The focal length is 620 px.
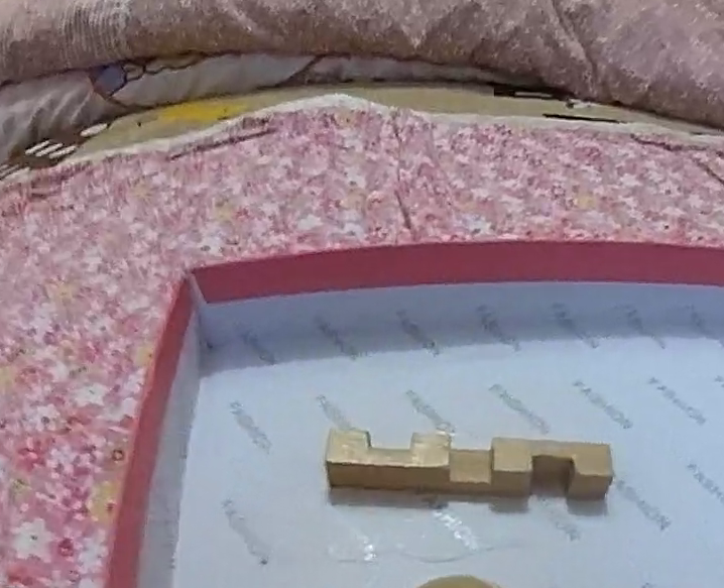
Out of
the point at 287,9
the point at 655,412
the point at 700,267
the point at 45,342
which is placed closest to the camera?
the point at 655,412

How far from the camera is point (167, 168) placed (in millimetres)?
391

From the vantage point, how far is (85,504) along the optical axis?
0.157m

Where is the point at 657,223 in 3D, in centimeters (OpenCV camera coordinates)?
(15.0, -4.3, 29.6)

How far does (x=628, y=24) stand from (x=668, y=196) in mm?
330

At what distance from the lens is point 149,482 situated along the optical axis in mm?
143

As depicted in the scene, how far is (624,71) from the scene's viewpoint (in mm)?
557

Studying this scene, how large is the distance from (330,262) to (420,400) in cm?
5.1

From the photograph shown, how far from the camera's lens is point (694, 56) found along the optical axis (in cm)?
53.5

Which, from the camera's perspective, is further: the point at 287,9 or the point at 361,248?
the point at 287,9

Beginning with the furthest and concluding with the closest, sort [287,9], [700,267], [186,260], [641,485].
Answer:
[287,9] > [186,260] > [700,267] > [641,485]

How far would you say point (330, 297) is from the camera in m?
0.196

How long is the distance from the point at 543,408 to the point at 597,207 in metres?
0.173

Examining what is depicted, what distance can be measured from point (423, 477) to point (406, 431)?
0.021 m

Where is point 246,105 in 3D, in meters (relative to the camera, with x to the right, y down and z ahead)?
(-0.115, -0.189, 0.586)

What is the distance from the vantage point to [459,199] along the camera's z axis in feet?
1.036

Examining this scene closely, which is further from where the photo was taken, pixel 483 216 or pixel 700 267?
pixel 483 216

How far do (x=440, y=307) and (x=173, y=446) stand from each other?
9.3 centimetres

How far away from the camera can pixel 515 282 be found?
19.7cm

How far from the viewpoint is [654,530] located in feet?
0.467

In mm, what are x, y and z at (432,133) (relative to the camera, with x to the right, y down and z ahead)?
(42, -107, 396)

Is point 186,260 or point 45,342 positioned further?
point 186,260

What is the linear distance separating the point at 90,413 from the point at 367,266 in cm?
10.1
